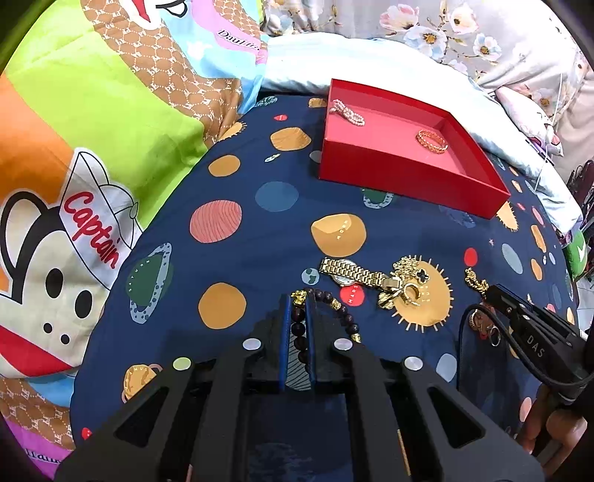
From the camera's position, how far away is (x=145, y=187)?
182 millimetres

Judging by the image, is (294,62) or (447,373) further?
(294,62)

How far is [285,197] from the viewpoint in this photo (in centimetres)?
21.5

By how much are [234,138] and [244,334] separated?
24.4cm

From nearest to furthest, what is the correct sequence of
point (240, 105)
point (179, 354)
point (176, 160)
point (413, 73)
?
point (179, 354) < point (176, 160) < point (240, 105) < point (413, 73)

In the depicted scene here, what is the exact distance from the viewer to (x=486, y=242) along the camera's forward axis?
196mm

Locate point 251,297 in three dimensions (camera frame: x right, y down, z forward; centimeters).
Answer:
(-3.3, 4.1, 15.9)

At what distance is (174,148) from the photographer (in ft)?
0.681

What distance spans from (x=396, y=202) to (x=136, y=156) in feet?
0.857

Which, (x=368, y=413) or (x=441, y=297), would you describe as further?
(x=441, y=297)

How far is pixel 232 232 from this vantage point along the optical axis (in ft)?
0.620

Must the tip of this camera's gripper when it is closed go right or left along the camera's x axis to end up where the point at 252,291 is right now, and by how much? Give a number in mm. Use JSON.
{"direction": "left", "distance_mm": 32}

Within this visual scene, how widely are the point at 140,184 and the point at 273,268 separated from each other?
0.148 metres

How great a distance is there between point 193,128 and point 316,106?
219 millimetres

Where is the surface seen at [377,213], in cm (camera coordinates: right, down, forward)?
(7.7, -2.6, 21.1)

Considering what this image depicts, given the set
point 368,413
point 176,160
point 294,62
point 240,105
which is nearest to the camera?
point 368,413

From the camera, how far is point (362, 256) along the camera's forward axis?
0.184 m

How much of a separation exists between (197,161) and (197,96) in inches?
4.44

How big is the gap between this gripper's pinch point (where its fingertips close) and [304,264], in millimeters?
50

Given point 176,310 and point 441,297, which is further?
point 441,297

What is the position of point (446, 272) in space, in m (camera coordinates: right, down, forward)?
(0.141, 0.030, 0.182)

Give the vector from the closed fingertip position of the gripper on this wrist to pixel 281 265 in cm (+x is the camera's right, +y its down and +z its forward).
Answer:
(-1.2, -1.6, 4.5)

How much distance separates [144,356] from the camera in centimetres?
12.3

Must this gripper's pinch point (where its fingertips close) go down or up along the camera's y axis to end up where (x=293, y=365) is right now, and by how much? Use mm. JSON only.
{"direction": "down", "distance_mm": 46}

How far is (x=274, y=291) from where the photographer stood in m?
0.163

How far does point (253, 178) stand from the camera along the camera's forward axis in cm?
22.9

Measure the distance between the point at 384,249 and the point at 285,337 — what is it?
138 millimetres
